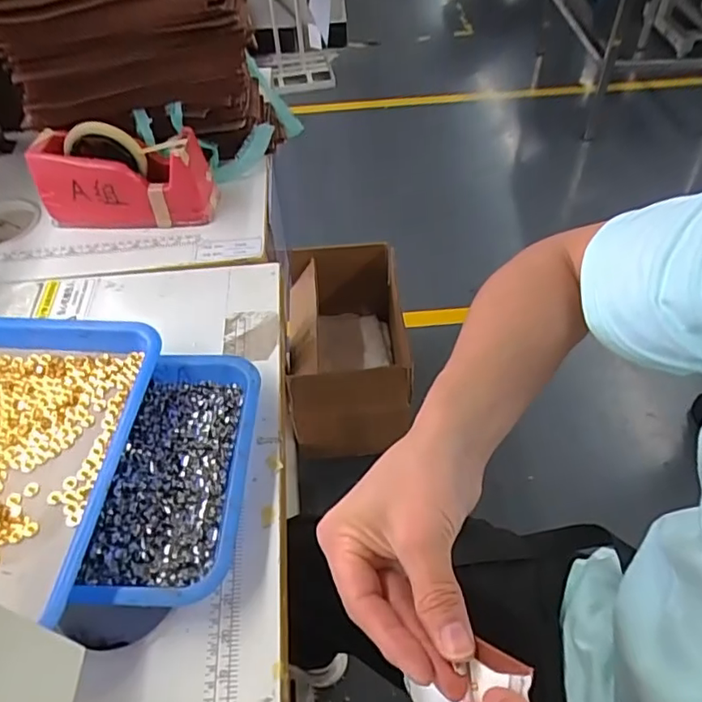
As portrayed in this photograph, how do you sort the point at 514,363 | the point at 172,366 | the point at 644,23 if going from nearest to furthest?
the point at 514,363 → the point at 172,366 → the point at 644,23

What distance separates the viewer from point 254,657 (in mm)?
397

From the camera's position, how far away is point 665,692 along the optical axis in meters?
0.331

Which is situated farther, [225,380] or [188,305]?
[188,305]

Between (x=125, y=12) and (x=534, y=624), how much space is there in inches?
30.41

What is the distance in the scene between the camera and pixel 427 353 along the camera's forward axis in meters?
1.445

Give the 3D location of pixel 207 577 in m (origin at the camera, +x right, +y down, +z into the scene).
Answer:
(-0.103, 0.162, 0.402)

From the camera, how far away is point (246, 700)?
38.1 cm

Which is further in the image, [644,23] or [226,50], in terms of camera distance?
[644,23]

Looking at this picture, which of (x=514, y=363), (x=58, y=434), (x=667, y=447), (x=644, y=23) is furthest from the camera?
(x=644, y=23)

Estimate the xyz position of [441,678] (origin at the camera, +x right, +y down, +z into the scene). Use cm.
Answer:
(4.2, 15.1, 26.0)

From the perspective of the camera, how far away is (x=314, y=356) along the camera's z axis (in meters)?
1.190

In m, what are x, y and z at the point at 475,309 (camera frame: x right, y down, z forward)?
(0.091, -0.030, 0.411)

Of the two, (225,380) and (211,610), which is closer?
(211,610)

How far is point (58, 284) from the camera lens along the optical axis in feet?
2.061

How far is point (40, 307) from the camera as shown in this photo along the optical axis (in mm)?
607

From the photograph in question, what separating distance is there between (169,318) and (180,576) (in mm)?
310

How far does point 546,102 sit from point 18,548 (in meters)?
2.505

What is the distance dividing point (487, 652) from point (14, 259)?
0.651 meters

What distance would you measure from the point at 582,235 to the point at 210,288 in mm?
397

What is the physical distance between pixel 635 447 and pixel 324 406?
73.4cm

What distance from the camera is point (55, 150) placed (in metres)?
0.650

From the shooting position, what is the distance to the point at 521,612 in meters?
0.529
